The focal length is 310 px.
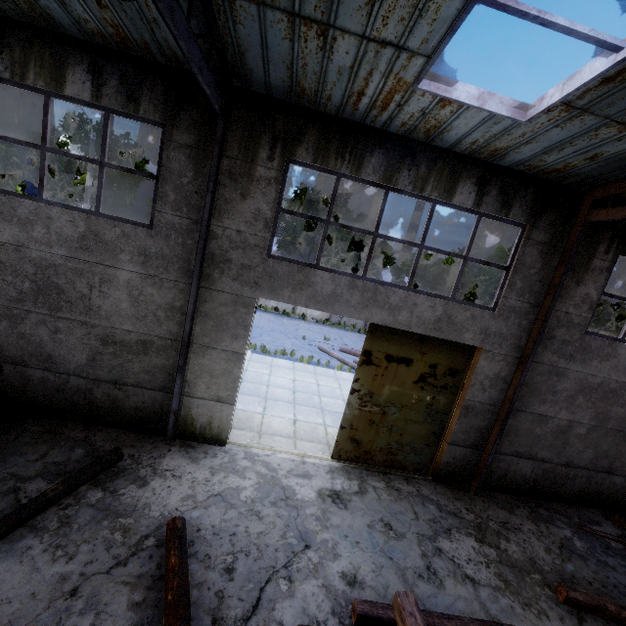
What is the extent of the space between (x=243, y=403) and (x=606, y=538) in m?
10.3

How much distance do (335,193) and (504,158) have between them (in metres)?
3.55

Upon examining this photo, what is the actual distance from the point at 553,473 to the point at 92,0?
14.1 m

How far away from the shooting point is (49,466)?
6090mm

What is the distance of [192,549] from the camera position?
5.21 metres

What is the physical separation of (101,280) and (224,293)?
8.56 ft

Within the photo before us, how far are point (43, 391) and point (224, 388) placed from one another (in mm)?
4084

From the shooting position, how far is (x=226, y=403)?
7547 millimetres

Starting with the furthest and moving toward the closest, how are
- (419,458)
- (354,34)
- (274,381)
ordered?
(274,381)
(419,458)
(354,34)

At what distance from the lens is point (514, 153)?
6172mm

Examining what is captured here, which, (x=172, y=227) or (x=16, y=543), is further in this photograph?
(x=172, y=227)

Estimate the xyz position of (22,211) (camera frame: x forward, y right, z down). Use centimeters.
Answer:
(634, -587, -205)

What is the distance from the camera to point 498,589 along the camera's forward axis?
5848mm

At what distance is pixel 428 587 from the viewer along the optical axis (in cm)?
556

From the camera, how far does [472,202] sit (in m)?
6.89

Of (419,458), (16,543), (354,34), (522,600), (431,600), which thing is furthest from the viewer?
(419,458)

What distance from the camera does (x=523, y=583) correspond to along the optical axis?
6102 millimetres

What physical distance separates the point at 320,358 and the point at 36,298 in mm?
10769

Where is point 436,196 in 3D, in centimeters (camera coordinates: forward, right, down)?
(680, 269, -254)

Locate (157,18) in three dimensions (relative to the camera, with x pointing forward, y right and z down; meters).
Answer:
(4.79, -2.37, -4.51)

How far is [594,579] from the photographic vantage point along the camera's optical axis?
21.6 feet

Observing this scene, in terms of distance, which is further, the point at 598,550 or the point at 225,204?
the point at 598,550

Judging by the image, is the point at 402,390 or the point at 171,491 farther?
the point at 402,390
